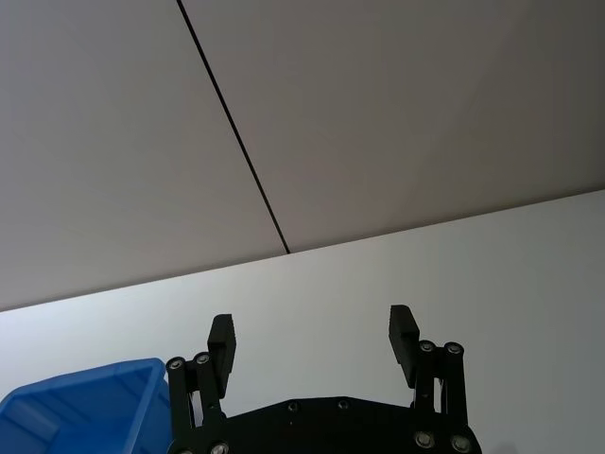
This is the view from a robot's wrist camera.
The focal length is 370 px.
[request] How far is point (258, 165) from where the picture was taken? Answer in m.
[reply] 0.457 m from the camera.
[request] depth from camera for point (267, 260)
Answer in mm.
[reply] Maybe 532 mm.
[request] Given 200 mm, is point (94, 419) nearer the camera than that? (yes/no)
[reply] No.
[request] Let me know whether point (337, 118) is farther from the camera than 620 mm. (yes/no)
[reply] No.
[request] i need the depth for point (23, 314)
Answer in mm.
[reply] Estimated at 616 mm.
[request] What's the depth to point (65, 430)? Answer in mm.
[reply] It's roughly 397 mm from the lens.
